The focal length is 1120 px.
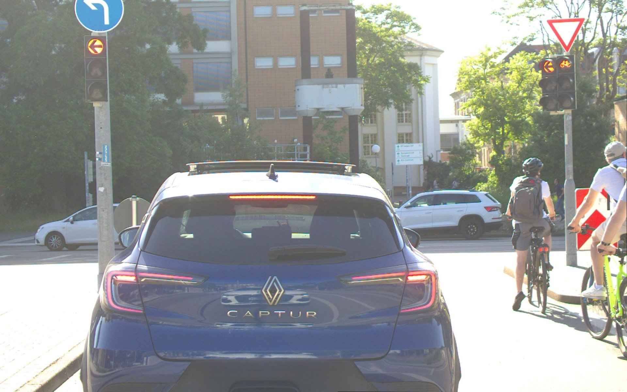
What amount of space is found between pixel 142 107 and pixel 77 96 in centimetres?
306

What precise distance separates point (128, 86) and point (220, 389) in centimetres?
4930

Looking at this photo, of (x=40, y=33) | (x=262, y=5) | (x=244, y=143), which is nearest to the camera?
(x=244, y=143)

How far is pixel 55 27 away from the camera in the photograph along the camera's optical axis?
49.8m

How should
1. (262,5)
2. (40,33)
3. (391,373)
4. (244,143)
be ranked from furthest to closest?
(262,5), (40,33), (244,143), (391,373)

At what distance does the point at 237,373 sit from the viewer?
4.85 metres

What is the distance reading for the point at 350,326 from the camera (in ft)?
16.1

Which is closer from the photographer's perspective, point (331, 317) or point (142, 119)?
point (331, 317)

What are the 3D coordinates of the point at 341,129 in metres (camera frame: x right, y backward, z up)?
(1.81, -68.04, 3.78)

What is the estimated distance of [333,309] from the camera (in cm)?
489

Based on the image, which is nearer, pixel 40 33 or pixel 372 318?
pixel 372 318

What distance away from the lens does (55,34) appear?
49.9m

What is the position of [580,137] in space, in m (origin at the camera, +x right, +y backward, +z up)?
(9.23, -38.44, 1.86)

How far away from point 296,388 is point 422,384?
0.55 meters

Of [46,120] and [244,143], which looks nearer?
[244,143]

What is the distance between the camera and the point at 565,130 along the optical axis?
1535 inches

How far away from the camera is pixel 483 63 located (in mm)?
78634

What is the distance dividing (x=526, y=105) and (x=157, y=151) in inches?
1234

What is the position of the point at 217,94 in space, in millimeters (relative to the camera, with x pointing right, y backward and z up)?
(-6644, -79671, 6925)

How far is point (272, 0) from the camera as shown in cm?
7948

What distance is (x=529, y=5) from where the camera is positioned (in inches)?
2743

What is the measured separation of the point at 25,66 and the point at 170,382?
4826cm

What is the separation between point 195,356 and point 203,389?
162 millimetres
